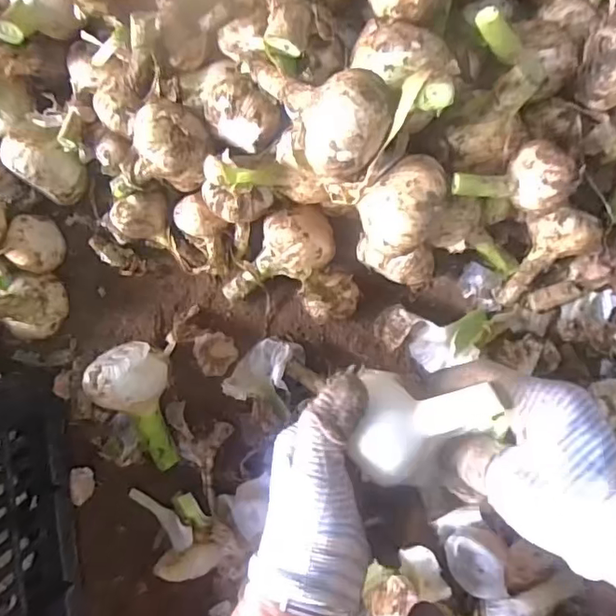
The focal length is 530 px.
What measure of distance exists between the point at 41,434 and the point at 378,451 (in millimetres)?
318

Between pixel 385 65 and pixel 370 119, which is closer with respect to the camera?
pixel 370 119

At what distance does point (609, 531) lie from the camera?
24.2 centimetres

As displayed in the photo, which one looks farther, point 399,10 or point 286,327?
point 286,327

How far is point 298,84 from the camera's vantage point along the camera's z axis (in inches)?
12.49

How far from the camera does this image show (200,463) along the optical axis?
45.3 cm

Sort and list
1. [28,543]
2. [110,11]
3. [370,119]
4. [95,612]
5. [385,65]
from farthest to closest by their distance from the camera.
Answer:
1. [95,612]
2. [28,543]
3. [110,11]
4. [385,65]
5. [370,119]

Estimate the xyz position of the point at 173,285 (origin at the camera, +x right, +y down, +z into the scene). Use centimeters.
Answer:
(-11.6, -2.0, 45.6)

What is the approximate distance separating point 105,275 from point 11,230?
79 mm

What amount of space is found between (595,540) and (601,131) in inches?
10.03

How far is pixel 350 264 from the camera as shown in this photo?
44.3 centimetres

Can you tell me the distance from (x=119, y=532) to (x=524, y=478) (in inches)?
14.63

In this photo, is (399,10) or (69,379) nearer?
(399,10)

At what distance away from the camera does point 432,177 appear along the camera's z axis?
1.047 ft

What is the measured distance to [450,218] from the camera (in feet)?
1.17

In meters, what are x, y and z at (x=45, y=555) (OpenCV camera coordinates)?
(-0.218, 0.206, 0.445)

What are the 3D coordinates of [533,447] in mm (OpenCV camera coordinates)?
(110, 68, 263)

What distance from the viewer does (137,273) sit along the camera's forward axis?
0.45 m

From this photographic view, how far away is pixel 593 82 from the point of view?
0.33m

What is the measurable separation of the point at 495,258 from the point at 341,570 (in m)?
0.25

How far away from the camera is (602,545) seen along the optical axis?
0.24m

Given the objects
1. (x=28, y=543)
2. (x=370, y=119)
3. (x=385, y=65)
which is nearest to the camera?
(x=370, y=119)

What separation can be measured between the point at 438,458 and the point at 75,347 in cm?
32.0
